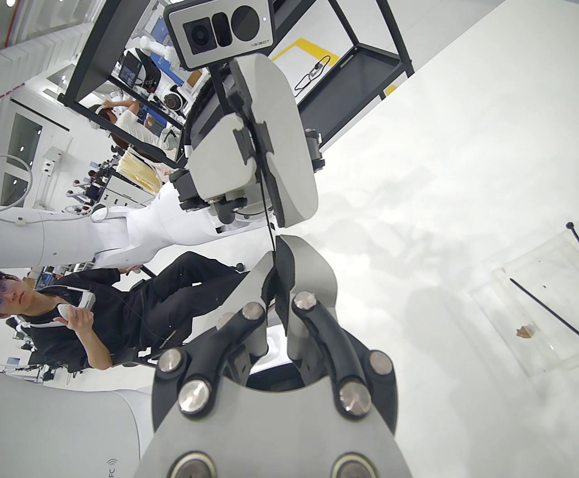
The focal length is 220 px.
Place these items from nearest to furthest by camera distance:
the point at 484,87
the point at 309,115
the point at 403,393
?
the point at 403,393 < the point at 484,87 < the point at 309,115

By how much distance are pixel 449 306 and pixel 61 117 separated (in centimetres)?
513.3

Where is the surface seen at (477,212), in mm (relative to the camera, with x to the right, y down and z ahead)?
(230, -24, 242)

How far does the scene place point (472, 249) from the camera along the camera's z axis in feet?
0.766

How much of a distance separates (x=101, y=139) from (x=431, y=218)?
15.861 feet

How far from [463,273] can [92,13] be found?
5.851 m

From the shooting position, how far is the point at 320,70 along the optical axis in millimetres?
1631

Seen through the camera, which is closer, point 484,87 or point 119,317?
point 484,87

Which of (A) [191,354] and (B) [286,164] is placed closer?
(A) [191,354]

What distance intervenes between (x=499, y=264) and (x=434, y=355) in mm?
118

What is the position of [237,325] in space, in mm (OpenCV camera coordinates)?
(-15, 32, 76)

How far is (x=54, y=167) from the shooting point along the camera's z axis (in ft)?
11.288

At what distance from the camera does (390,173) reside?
340 millimetres

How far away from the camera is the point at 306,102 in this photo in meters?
0.932

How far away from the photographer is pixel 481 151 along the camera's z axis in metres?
0.260

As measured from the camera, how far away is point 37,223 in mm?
339

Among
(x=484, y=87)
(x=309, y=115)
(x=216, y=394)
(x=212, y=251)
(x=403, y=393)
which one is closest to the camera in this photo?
(x=216, y=394)

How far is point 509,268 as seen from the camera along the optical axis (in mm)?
206

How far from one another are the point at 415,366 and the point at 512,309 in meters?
0.113

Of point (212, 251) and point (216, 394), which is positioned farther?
point (212, 251)

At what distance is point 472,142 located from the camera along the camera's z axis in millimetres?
271

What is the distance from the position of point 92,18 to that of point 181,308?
5.391 m

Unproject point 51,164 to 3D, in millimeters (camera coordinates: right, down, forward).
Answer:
(-3808, -1160, 3405)
